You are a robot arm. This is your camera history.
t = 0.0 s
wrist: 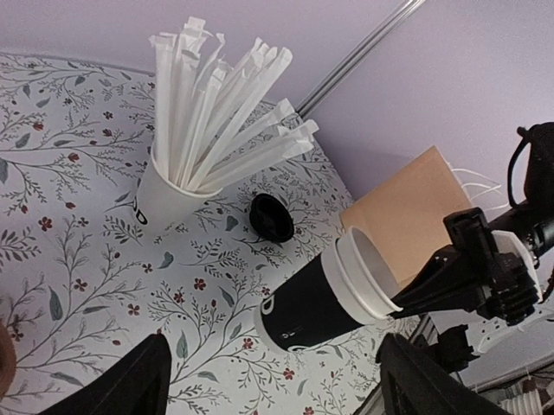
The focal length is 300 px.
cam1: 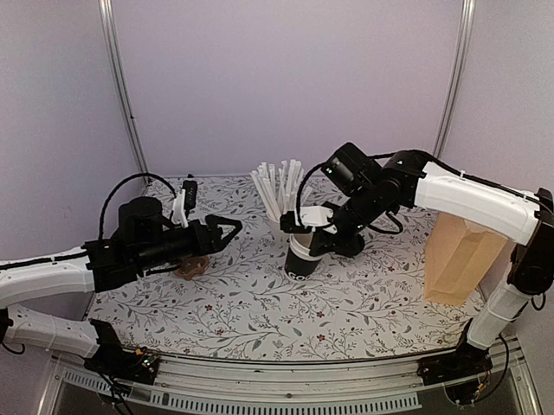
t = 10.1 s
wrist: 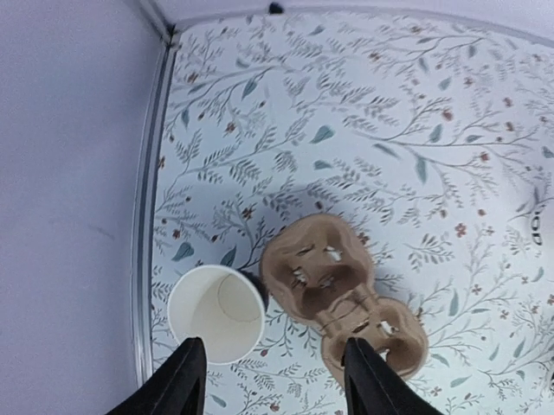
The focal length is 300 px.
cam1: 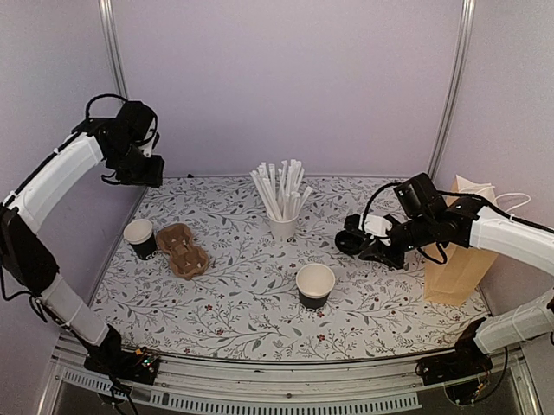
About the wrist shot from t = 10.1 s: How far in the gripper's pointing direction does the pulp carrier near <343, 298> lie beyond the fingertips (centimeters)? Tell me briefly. The pulp carrier near <343, 298>: 15.2 centimetres.
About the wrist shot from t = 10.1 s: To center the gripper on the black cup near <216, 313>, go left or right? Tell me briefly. My answer: left.
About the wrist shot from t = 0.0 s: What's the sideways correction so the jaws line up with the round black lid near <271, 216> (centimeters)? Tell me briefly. That's 0.6 centimetres to the left.
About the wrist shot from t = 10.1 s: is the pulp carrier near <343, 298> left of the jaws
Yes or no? no
